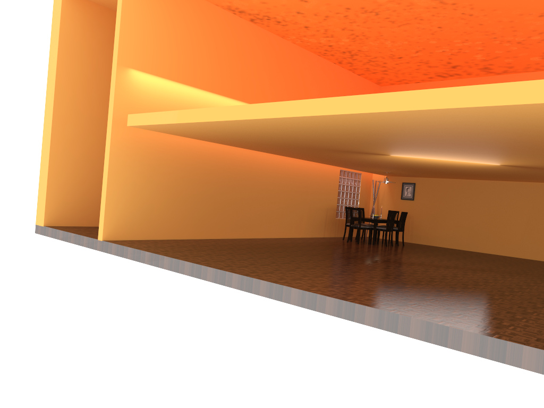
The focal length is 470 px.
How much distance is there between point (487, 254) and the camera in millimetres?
10713

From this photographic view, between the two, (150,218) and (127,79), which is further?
(150,218)

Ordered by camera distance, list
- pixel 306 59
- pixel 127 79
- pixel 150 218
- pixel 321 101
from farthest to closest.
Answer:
pixel 306 59 > pixel 150 218 > pixel 127 79 > pixel 321 101

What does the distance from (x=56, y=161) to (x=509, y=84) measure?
7543 millimetres

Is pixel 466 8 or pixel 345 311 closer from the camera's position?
pixel 345 311

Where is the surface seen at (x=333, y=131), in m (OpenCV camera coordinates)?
(0.72, -0.85, 5.54)

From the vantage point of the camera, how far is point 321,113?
180 inches

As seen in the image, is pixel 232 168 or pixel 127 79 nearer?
pixel 127 79

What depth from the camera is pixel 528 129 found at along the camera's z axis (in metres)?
4.37

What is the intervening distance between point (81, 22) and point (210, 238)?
4612 mm

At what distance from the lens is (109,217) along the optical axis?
23.5 feet

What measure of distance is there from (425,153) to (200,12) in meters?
4.52

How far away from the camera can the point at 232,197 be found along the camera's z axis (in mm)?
9076

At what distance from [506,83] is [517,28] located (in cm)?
582

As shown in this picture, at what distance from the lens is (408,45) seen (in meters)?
9.58

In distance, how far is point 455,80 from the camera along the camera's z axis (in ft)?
38.5

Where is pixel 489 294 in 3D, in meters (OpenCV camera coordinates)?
(2.47, 1.03, 5.37)

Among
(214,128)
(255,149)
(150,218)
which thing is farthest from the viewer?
(255,149)

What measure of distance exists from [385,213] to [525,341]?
31.1 feet

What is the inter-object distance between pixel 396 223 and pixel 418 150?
16.4 feet

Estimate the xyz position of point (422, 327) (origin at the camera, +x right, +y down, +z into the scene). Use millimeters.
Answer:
(1219, 999, 3812)

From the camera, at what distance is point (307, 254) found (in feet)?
25.3

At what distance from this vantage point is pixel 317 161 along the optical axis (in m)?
9.96
